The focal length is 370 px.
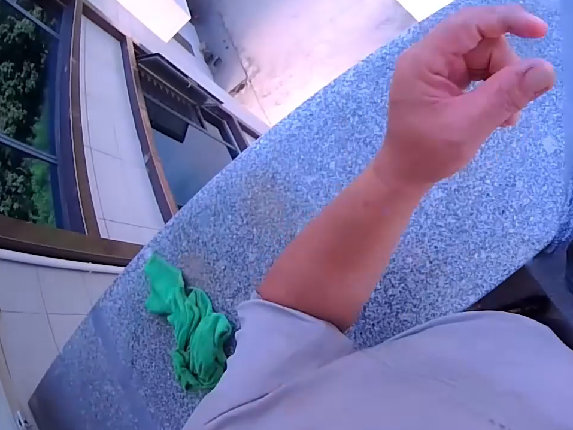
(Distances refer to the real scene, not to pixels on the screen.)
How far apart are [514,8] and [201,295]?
59.8 centimetres

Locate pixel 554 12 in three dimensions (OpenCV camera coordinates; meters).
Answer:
(0.414, -0.343, 0.418)

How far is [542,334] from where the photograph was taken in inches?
13.53

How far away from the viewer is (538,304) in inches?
42.49

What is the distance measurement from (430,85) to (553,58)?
16.77 inches

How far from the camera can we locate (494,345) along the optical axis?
316 millimetres

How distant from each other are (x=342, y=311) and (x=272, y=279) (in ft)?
0.25

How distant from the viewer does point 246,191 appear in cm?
61.8

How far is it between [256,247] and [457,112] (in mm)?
446

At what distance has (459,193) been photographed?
18.27 inches

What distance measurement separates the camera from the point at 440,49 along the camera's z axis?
17.8 centimetres

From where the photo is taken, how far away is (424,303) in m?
0.46

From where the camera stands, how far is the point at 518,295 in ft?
3.61

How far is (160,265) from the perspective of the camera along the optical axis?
683 millimetres

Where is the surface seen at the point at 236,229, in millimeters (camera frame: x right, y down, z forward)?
(-85, 25, 615)

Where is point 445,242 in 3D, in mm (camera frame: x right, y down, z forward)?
(213, 39, 464)
